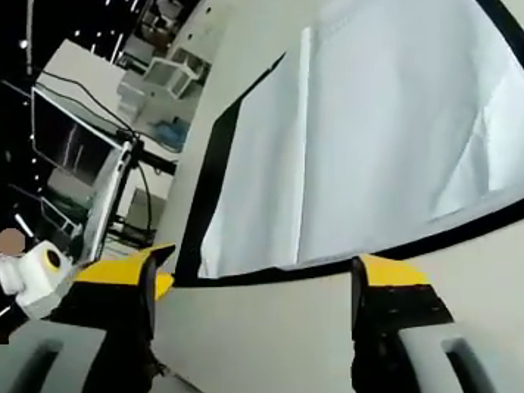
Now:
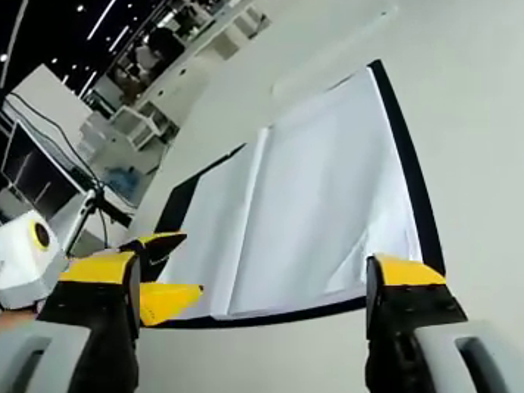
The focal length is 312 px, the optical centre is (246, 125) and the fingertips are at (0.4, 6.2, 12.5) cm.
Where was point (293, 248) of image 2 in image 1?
[374, 158]
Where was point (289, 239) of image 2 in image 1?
[367, 152]
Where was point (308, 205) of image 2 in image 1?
[383, 98]
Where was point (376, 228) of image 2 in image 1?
[493, 110]
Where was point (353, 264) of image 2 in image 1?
[472, 169]
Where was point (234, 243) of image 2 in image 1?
[293, 172]
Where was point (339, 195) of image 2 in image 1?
[425, 79]
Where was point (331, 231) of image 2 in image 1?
[428, 129]
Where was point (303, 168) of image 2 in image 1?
[366, 56]
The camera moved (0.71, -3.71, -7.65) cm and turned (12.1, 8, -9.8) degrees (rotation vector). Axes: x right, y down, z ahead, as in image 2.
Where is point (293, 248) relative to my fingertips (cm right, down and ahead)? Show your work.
Same point in image 1: (374, 158)
Lens distortion: too large to triangulate
Estimated depth ≈ 26.5 cm
Right of the camera ≈ 4.2 cm
Down from the camera ≈ 11.1 cm
From the fingertips = (right, down, depth) - fingertips = (4.2, 11.1, 26.5) - (0.4, 6.2, 12.5) = (3.8, 4.9, 14.0) cm
Would the fingertips close on that exact spot? no
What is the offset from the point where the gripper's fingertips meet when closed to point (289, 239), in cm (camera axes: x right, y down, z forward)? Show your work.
Same point in image 1: (367, 152)
Lens distortion: too large to triangulate
Estimated depth ≈ 27.8 cm
Right of the camera ≈ 4.0 cm
Down from the camera ≈ 10.7 cm
From the fingertips = (right, down, depth) - fingertips = (4.0, 10.7, 27.8) - (0.4, 6.2, 12.5) = (3.6, 4.5, 15.3) cm
Would the fingertips close on that exact spot? no
